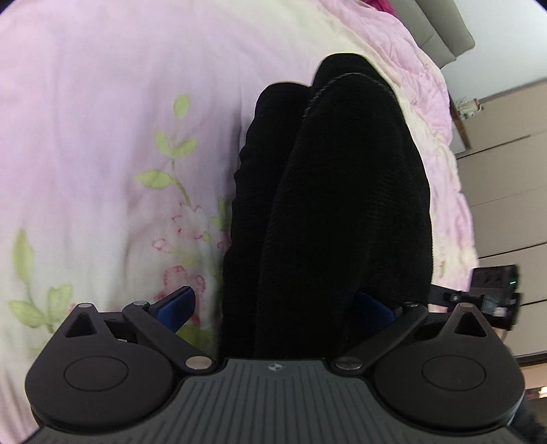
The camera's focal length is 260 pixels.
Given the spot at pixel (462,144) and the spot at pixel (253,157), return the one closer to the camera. The spot at pixel (253,157), it seems.
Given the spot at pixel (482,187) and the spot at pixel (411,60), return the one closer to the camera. The spot at pixel (411,60), it seems.
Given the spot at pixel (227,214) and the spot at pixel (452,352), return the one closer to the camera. The spot at pixel (452,352), it seems.
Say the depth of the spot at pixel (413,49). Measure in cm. I'd estimate 64.3 centimeters.
